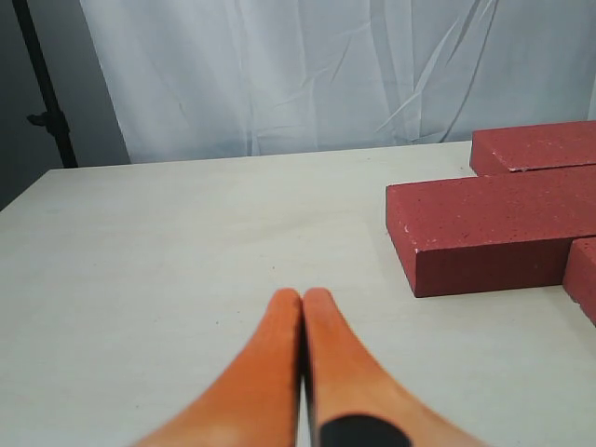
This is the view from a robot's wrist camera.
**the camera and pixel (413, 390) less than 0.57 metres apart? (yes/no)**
yes

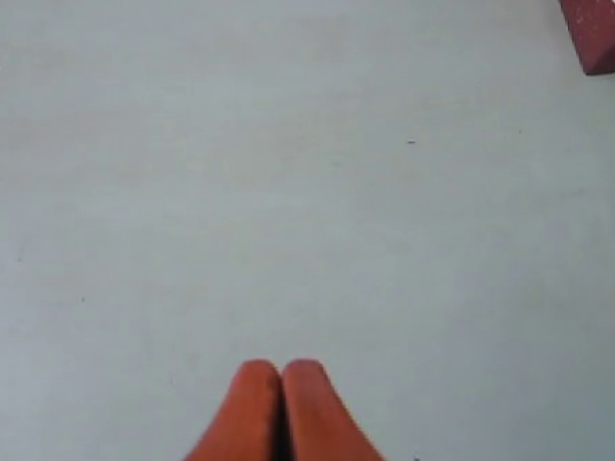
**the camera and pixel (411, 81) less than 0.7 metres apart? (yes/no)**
yes

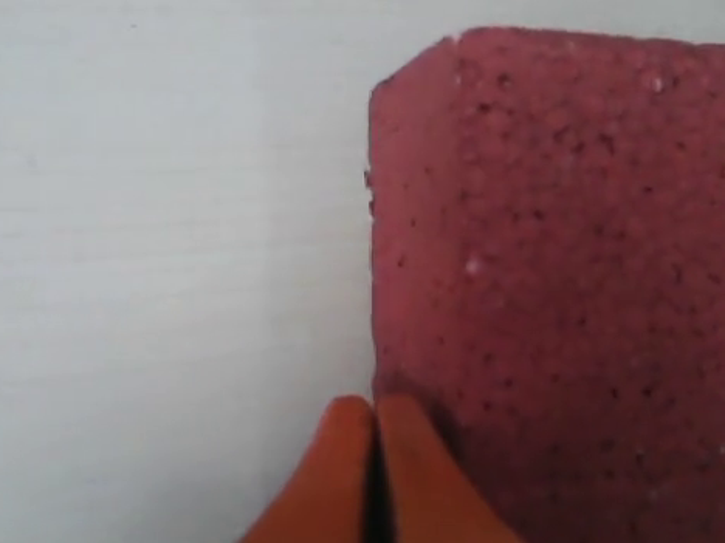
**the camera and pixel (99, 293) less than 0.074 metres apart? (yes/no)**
no

